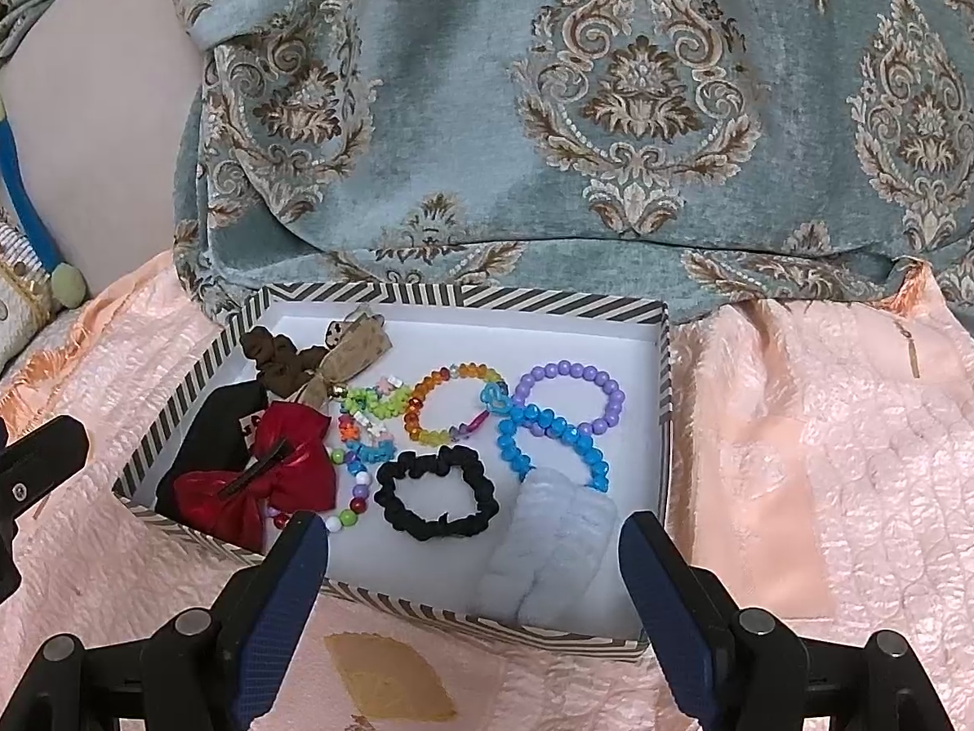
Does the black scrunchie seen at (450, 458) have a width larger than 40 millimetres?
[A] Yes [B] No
[A] Yes
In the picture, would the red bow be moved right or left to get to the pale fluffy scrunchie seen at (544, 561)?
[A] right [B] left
[A] right
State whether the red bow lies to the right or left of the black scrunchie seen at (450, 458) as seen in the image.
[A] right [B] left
[B] left
